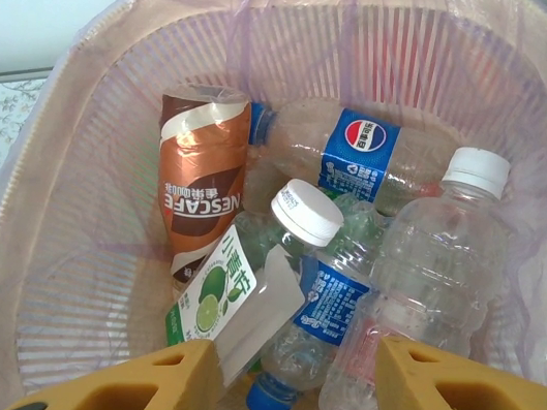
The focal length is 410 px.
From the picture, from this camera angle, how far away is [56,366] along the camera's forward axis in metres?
0.203

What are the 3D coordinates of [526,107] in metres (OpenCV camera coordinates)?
(0.122, -0.047, 0.190)

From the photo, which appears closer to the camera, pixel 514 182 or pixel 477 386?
pixel 477 386

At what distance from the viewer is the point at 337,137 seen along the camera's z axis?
0.277 metres

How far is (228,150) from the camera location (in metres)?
0.253

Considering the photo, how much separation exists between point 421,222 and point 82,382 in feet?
0.592

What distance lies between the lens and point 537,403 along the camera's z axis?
0.061 meters

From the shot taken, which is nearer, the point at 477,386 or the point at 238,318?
the point at 477,386

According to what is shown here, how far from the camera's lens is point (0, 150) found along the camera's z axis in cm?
62.3

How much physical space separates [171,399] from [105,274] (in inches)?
8.01

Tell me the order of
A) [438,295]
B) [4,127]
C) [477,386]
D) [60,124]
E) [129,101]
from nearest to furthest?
[477,386] → [438,295] → [60,124] → [129,101] → [4,127]

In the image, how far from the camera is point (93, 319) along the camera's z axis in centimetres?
23.8

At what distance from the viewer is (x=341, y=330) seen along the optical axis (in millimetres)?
249

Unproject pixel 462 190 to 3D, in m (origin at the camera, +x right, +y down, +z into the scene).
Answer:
(0.102, -0.008, 0.215)

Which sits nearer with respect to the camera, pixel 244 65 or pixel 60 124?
pixel 60 124

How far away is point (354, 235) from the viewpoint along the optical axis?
0.808 feet

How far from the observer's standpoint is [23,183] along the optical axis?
20.3cm

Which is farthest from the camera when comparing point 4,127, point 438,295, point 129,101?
point 4,127

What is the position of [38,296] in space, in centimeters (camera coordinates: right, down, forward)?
(-11.8, 4.6, 20.8)

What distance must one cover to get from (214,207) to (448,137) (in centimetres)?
15.7

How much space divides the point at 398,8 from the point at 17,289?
24.4cm

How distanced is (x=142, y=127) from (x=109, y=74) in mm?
39

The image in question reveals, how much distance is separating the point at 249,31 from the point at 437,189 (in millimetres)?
151
